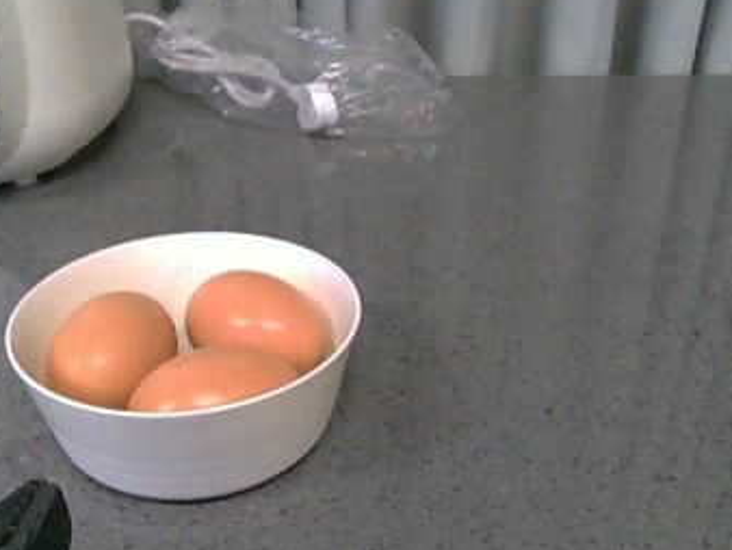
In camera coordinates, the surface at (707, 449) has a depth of 12 in.
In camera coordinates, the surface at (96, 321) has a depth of 11 in.
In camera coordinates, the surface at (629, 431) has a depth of 12 in.
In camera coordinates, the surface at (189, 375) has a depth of 10 in.
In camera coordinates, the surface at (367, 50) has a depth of 23 in.
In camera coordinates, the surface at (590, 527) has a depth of 10 in.
